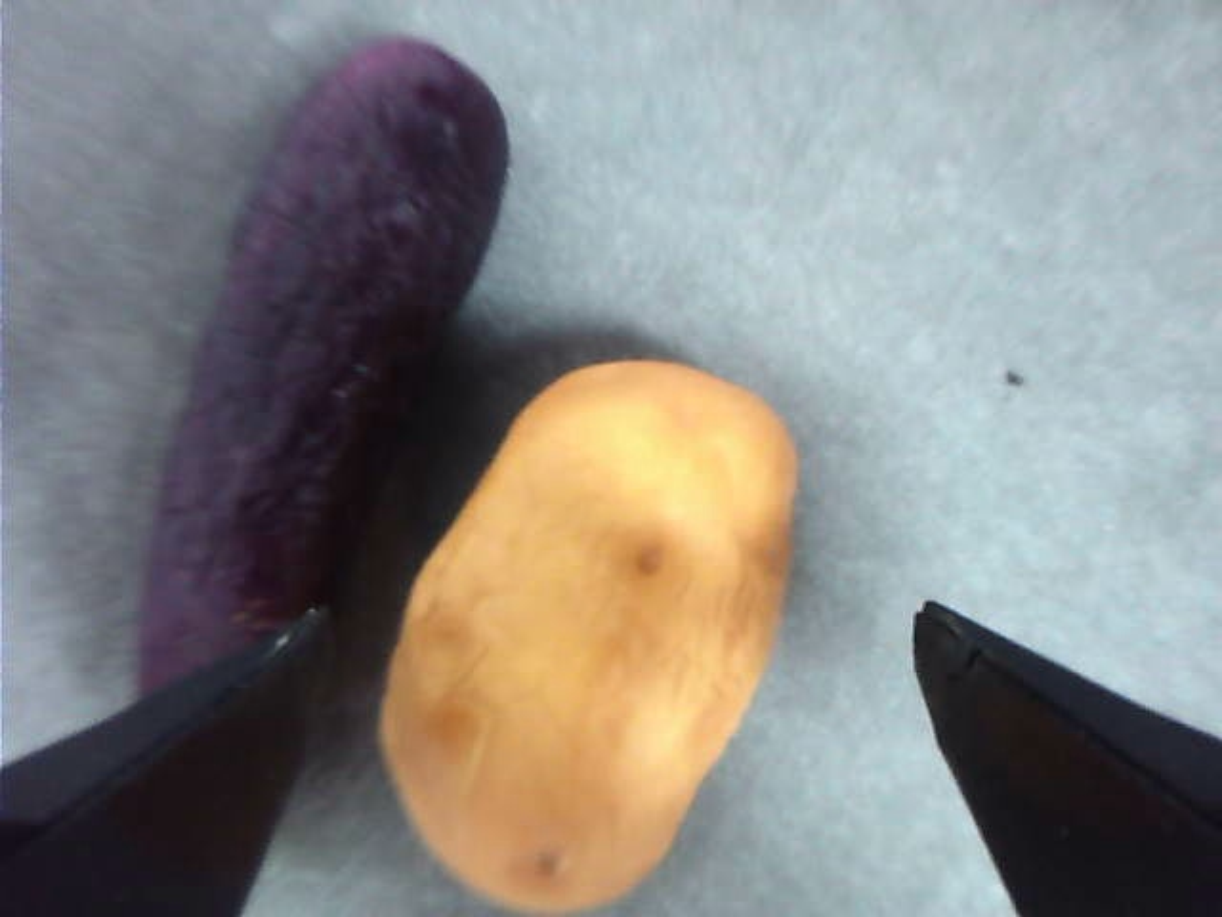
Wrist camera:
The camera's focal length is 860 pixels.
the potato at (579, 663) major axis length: 9.3 centimeters
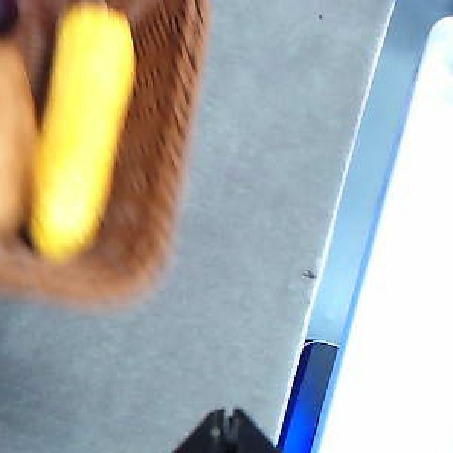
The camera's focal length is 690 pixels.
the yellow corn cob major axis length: 13.8 centimeters
